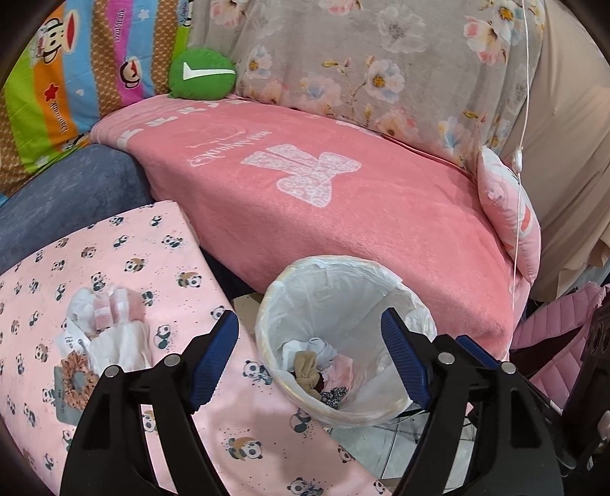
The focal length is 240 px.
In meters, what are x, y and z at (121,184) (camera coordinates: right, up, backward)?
(-0.559, 0.194, -0.509)

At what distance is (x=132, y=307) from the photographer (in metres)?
0.210

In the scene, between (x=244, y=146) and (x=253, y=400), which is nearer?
(x=253, y=400)

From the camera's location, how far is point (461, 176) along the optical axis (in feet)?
2.443

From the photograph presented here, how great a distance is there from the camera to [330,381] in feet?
1.429

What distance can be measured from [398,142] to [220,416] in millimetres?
986

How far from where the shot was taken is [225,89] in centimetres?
89.3

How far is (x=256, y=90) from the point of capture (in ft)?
2.983

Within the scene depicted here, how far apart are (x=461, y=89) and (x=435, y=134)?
0.736ft

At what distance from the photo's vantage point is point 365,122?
83.9cm

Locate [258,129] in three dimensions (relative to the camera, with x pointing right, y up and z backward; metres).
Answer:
(-0.155, 0.358, -0.624)

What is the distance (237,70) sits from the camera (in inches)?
34.01

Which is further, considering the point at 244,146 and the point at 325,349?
the point at 244,146

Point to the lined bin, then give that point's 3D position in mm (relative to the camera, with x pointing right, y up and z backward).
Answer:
(343, 335), at (69, -180, -467)

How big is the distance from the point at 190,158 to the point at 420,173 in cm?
63.4

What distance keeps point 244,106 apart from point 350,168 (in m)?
0.618

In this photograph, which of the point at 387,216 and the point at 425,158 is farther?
the point at 425,158

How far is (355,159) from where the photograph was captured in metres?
0.593
